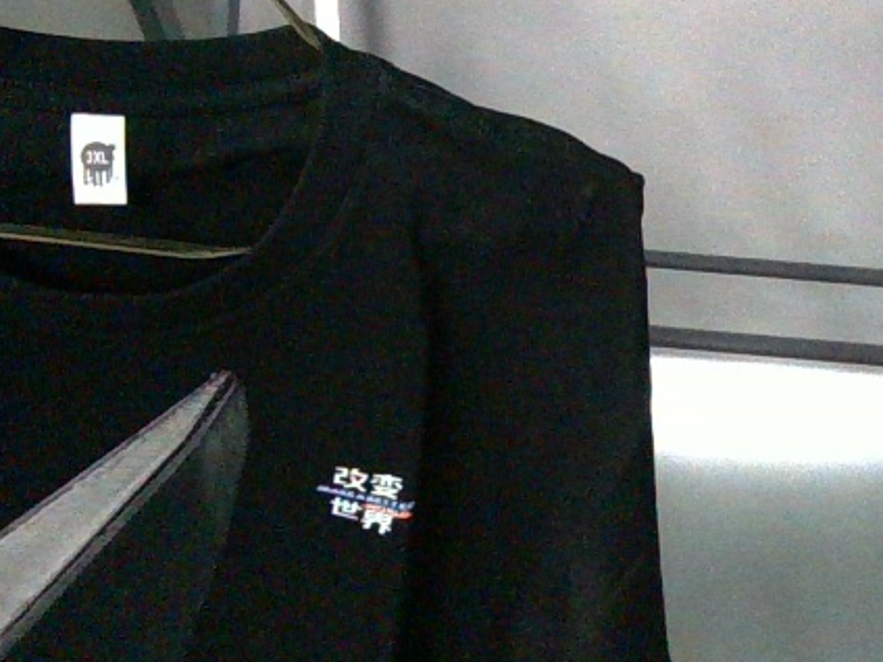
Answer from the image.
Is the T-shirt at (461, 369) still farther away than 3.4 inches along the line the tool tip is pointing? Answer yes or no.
Yes.
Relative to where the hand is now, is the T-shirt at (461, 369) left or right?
Left.
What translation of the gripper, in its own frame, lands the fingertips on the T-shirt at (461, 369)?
Left 1.0 inches, down 5.6 inches and forward 7.5 inches.
